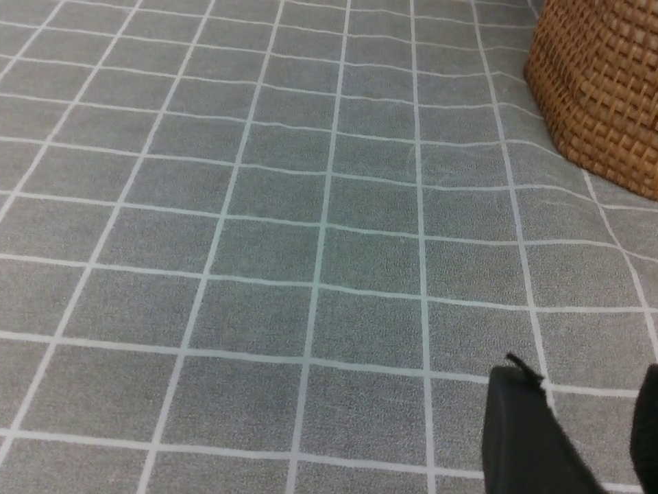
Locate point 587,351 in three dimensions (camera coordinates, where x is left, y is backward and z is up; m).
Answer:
(-0.103, -0.246, -0.042)

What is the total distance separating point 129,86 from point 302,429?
22.8 centimetres

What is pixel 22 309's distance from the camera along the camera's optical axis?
0.233 metres

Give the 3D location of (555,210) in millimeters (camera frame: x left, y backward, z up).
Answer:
(-114, -309, 18)

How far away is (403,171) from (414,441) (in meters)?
0.152

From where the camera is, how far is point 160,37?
391mm

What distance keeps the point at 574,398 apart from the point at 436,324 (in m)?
0.058

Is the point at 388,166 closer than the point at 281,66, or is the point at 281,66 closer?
the point at 388,166

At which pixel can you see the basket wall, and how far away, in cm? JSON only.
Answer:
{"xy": [657, 103], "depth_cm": 30.1}

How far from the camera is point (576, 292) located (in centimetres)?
26.9

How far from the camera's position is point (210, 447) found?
0.201 metres

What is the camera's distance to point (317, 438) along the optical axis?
8.15 inches

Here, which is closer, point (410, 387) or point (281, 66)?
point (410, 387)

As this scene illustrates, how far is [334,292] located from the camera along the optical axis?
0.255 meters

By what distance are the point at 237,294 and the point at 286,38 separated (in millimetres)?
225

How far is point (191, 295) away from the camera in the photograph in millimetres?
246

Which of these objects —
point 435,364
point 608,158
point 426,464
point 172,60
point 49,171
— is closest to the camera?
point 426,464

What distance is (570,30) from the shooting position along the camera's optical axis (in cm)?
33.8
